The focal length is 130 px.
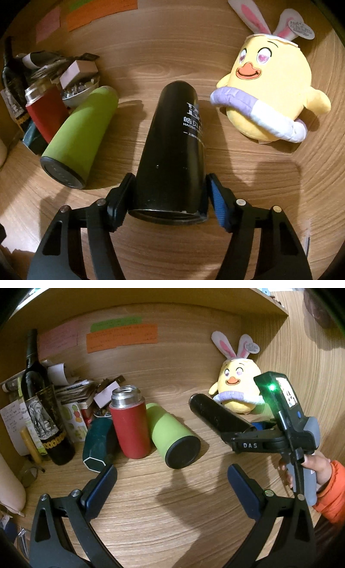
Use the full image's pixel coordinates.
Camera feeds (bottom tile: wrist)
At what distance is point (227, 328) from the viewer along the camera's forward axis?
0.35 meters

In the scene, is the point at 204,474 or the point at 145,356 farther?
the point at 145,356

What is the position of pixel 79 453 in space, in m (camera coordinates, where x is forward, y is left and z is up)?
(0.251, 0.218, -0.060)

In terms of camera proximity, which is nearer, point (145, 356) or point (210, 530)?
point (210, 530)

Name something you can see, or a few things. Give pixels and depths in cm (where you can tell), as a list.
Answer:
- dark wine bottle (41, 408)
- red flask (129, 426): 20.2 cm

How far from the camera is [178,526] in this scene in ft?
0.45

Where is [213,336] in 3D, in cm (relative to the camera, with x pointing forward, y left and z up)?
(34.8, -13.5, 30.2)

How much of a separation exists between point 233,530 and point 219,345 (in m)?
0.48

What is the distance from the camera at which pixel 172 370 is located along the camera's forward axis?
15.40 inches

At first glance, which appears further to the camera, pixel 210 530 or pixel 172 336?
pixel 172 336

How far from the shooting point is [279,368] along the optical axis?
0.896 feet

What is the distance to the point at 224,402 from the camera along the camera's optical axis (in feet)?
1.24

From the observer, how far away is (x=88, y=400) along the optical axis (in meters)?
0.26

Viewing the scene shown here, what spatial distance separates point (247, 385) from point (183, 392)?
0.699ft

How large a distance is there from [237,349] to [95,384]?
0.51 m

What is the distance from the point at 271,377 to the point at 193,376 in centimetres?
32.5

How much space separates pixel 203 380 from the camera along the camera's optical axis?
17.36 inches

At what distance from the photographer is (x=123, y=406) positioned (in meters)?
0.19
